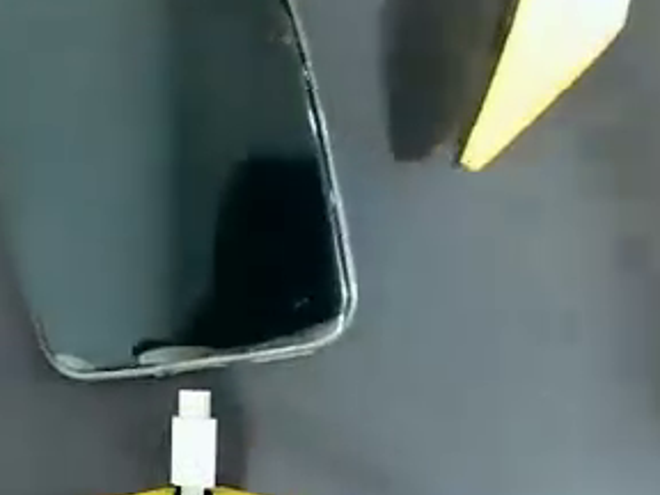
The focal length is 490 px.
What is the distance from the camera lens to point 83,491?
10.9 cm

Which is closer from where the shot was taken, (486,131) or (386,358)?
(486,131)

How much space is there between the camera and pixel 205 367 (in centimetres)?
10.7

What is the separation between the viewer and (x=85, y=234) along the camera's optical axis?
10.1 cm

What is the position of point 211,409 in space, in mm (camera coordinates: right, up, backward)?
(-27, -39, -111)

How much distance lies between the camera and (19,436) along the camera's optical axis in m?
0.106

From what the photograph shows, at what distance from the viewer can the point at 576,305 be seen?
119 mm

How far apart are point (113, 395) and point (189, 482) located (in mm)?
30

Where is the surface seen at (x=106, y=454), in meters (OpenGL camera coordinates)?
(-0.056, -0.055, -0.109)

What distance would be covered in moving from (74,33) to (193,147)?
0.144 feet

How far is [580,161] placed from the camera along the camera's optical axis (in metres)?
0.117

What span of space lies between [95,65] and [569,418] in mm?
155

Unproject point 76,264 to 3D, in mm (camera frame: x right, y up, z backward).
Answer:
(-58, -4, -101)

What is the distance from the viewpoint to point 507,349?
117 mm

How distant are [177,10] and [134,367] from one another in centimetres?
8.6

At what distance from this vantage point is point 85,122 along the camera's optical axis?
0.100m

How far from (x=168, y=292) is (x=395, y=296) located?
0.052 metres

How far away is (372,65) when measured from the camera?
0.111m

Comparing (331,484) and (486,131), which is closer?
(486,131)
